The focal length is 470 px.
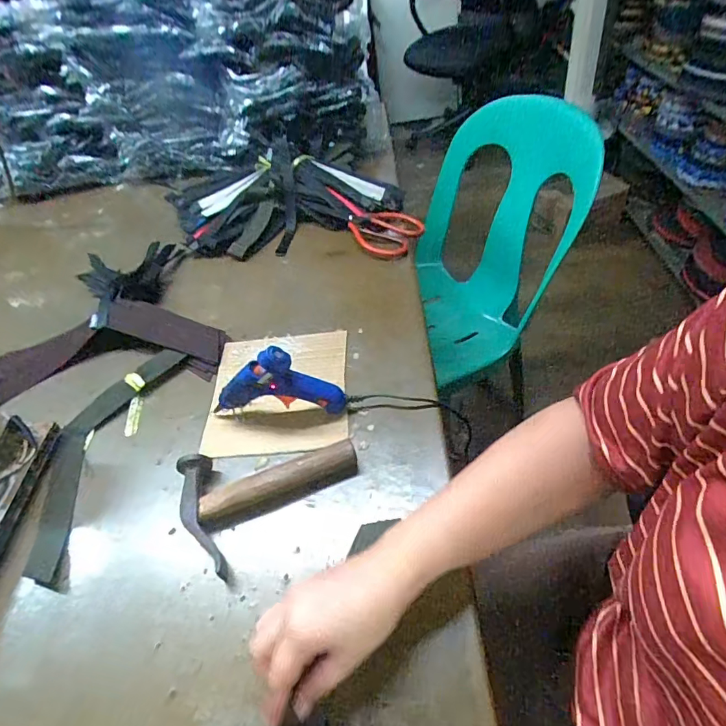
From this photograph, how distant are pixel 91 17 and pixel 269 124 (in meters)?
0.294

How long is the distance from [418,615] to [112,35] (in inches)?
35.74

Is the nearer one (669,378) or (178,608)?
(669,378)

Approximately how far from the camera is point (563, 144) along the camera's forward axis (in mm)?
1024

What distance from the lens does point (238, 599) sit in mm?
391

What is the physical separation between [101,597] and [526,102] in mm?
957

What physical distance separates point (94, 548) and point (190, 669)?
146 millimetres

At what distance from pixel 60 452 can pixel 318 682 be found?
36.9cm

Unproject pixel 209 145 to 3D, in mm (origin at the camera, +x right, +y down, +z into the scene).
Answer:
(-281, -397, 852)

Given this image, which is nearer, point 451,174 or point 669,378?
point 669,378

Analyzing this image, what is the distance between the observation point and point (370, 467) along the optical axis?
1.522 ft

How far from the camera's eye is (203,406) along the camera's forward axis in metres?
0.532

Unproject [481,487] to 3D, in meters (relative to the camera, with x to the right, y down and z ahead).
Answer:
(0.093, 0.097, 0.366)

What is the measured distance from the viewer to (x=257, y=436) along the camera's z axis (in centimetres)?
50.4

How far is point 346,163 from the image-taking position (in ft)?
2.967

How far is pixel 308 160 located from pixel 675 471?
661mm

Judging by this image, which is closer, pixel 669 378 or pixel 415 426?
pixel 669 378

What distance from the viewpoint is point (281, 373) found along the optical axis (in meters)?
0.458

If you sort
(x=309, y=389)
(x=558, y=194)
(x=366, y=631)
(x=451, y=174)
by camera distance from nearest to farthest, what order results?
(x=366, y=631) < (x=309, y=389) < (x=451, y=174) < (x=558, y=194)

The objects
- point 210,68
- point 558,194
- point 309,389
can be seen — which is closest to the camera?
point 309,389

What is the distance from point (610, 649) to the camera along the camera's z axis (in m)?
0.370

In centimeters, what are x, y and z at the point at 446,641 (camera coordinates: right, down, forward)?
(6.3, 21.0, 35.2)

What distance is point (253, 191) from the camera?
73.5 centimetres
